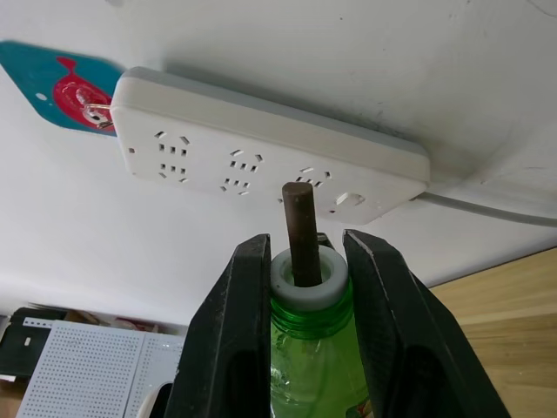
Question: I want to know how far the spot at pixel (x=274, y=367) is from the camera. In cm, please.
Answer: About 9.0cm from the camera.

Question: Would you say the spot at pixel (x=511, y=265) or the spot at pixel (x=332, y=98) is farther from the camera?
Answer: The spot at pixel (x=511, y=265).

Question: Depth-wise, which is further back, the spot at pixel (x=35, y=96) or the spot at pixel (x=120, y=101)?
Answer: I think the spot at pixel (x=35, y=96).

Question: Depth estimate for the spot at pixel (x=14, y=35), please. In cm, please.
Answer: 13.7cm or so.

Question: What distance separates the spot at pixel (x=368, y=93) from the camera? In cm, please.
Answer: Its depth is about 15.5cm.

Question: What distance separates the spot at pixel (x=274, y=367) from the spot at pixel (x=14, y=35)? In cm, please.
Answer: Roughly 16.2cm.

